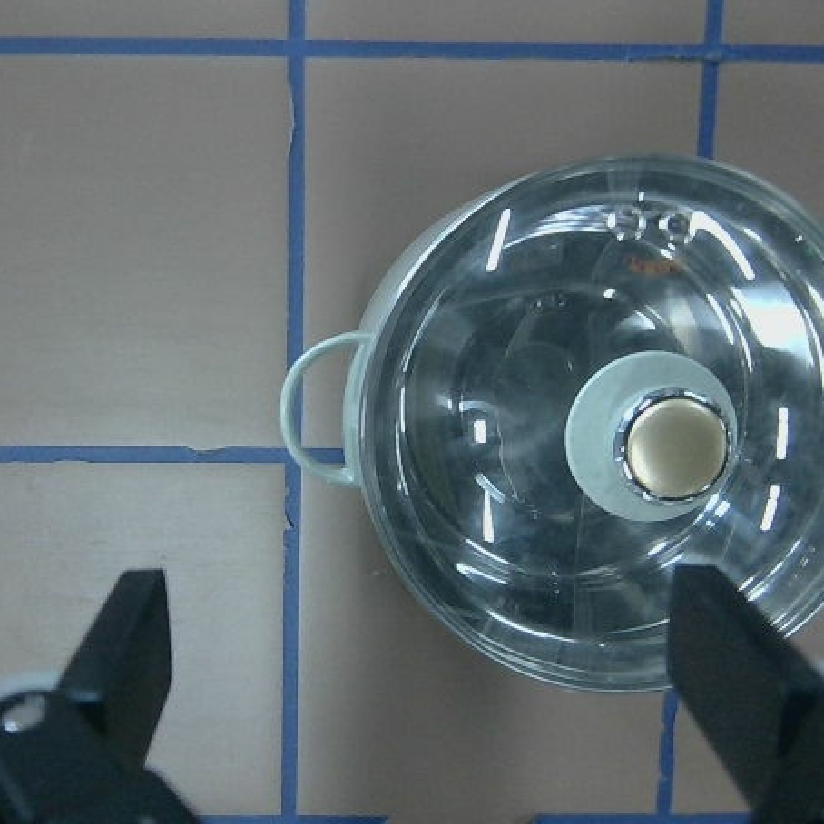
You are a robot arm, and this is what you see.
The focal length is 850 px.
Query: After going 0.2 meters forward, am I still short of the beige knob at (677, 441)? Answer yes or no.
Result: No.
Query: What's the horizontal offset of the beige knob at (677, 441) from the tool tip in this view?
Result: 0.103 meters right.
